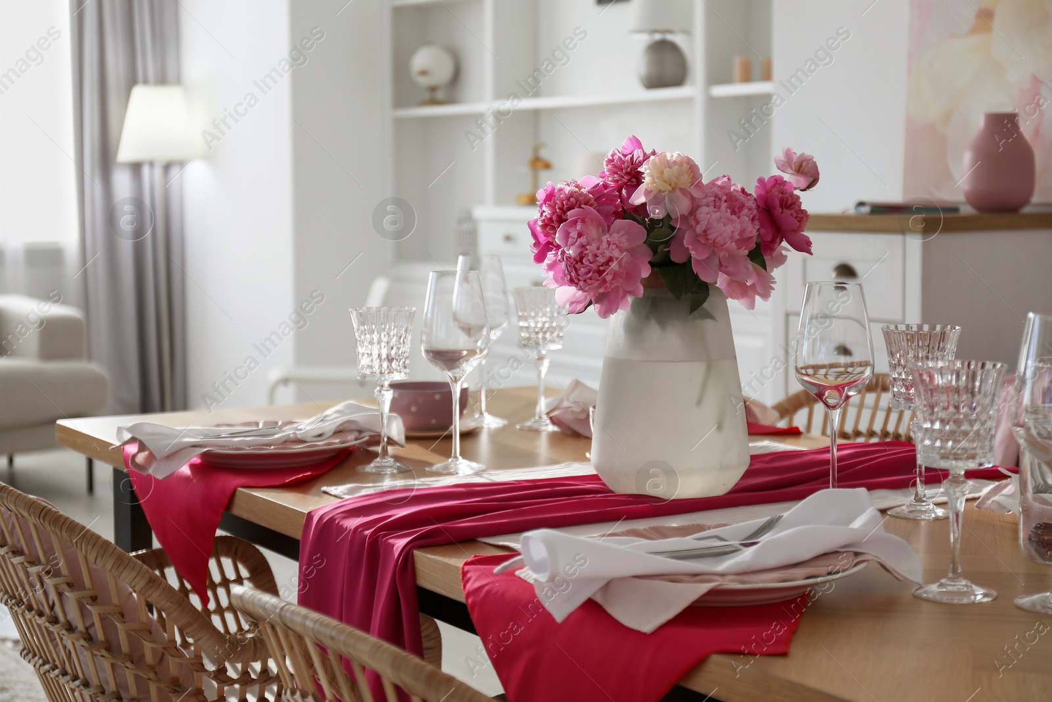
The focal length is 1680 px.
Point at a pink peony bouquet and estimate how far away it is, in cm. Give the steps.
Pixel: (668, 229)
Endpoints: (534, 242), (807, 217)
Size in pixels = √((807 − 534)² + (242 − 217)²) = 274 px
Physical size ≈ 30.5 cm
Depth = focal length × physical size / size in pixels = 1680 × 30.5 / 274 = 187.0 cm
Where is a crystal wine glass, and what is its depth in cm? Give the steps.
Pixel: (957, 449)
Endpoints: (953, 603), (957, 361)
Size in pixels = √((957 − 953)² + (603 − 361)²) = 242 px
Physical size ≈ 23.2 cm
Depth = focal length × physical size / size in pixels = 1680 × 23.2 / 242 = 161.1 cm
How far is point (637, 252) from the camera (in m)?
1.861
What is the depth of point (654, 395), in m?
1.921
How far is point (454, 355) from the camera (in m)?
2.127
